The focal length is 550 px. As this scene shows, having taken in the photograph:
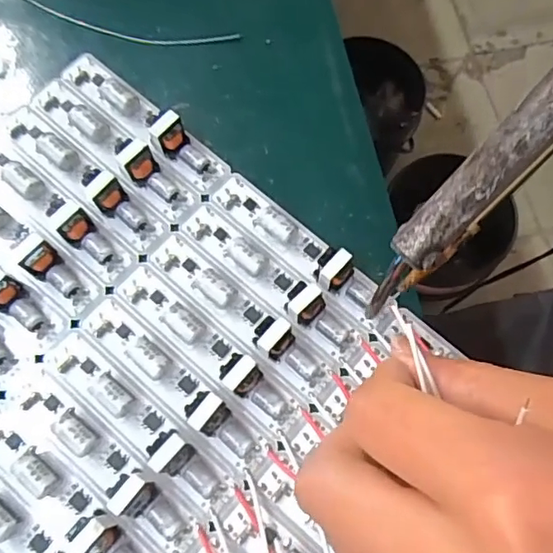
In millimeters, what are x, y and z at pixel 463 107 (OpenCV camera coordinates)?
(369, -332, 1070)

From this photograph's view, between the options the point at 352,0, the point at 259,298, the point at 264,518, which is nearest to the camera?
the point at 264,518

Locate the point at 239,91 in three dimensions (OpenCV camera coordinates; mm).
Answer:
(-14, -70, 212)

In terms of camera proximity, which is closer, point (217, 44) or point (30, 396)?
point (30, 396)

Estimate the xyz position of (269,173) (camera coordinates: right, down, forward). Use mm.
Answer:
(-2, -37, 200)

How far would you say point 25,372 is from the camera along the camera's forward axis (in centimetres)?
17.8

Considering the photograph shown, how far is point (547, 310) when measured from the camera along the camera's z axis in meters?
0.339

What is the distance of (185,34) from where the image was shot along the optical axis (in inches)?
8.68

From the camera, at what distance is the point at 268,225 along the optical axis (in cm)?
18.5

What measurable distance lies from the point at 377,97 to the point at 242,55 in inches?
32.34

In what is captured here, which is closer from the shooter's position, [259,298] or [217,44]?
[259,298]

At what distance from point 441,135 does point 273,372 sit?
98.1 cm

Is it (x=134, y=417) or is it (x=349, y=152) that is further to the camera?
(x=349, y=152)

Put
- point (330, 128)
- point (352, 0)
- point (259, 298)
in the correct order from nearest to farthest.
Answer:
1. point (259, 298)
2. point (330, 128)
3. point (352, 0)

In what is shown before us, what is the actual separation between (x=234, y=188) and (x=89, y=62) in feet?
0.255

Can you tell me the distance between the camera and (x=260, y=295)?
0.184 metres

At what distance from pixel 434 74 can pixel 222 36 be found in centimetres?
97.5

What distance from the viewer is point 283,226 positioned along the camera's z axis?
18.4 cm

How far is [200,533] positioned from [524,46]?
3.903ft

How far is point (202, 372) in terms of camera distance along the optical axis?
0.176 m

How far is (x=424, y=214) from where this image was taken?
0.483 ft

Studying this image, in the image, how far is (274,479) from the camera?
0.542 ft

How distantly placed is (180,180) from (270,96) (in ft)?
0.158
